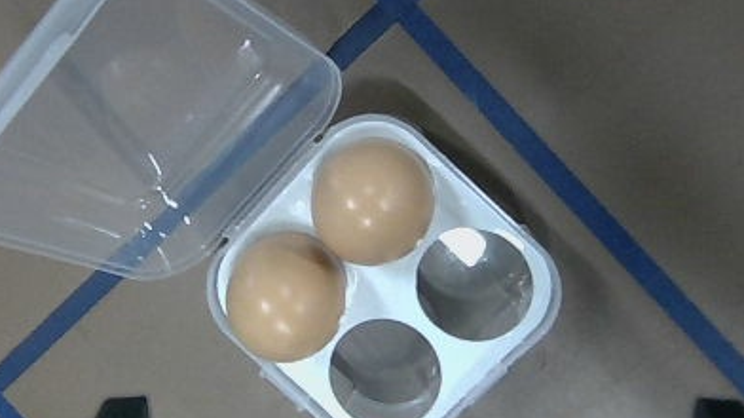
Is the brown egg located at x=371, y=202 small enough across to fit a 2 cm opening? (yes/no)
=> No.
